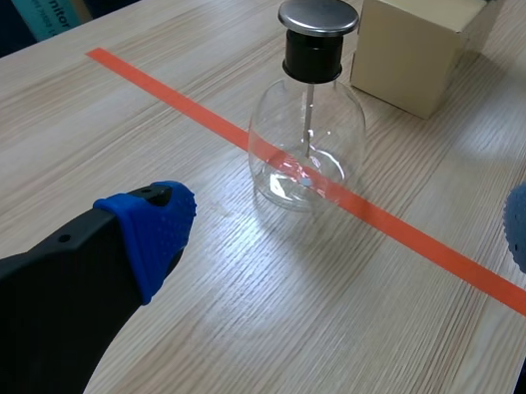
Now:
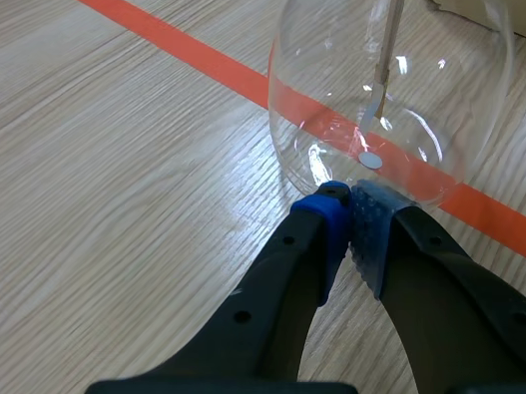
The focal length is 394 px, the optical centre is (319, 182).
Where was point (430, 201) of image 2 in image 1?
[337, 204]
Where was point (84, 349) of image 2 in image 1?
hidden
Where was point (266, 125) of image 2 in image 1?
[247, 160]
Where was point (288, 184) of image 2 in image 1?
[258, 193]
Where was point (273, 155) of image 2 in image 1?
[250, 177]
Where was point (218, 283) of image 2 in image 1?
[218, 243]
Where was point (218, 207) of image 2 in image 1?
[218, 205]
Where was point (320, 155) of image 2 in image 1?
[277, 178]
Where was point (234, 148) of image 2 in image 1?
[227, 173]
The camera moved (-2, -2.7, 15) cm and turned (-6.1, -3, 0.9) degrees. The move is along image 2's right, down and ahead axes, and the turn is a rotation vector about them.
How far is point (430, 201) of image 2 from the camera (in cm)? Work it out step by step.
Same point in image 1: (337, 204)
Lens distortion: small
Without the rotation = (337, 204) rotated by (6.1, 3, -0.9) degrees = (358, 162)
Parallax in x = 358 − 430 = -72 px
Pixels from centre = 358 − 319 = 39 px
Depth = (focal length × move right − pixels from centre × move ahead) / parallax = (394 × (-2) − 39 × 15) / (-72) = (-788 − 585) / (-72) = -1373 / (-72) = 19.1 cm
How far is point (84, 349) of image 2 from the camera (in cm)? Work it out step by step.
Same point in image 1: hidden, so can't triangulate
Depth by eye ≈ 14.9 cm
